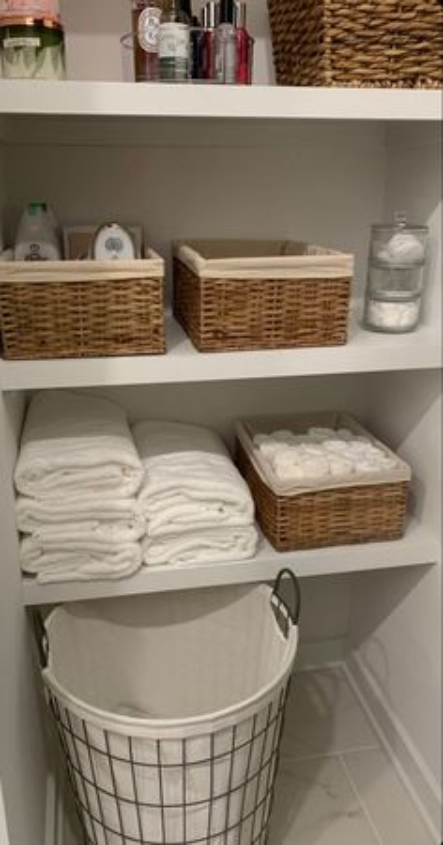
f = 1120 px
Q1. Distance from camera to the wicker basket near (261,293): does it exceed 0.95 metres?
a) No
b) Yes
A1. b

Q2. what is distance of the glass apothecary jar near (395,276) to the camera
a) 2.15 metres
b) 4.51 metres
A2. a

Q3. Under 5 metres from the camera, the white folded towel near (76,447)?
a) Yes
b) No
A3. a

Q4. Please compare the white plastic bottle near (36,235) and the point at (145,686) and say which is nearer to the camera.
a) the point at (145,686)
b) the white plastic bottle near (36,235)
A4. b

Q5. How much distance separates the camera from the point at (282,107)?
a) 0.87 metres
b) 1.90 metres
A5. b

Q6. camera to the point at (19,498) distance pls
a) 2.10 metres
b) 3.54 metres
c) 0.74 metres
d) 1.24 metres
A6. a

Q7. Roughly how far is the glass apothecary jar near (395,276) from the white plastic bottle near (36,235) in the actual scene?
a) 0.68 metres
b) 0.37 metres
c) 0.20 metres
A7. a

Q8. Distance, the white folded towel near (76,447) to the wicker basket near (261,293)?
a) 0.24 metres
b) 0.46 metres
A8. b

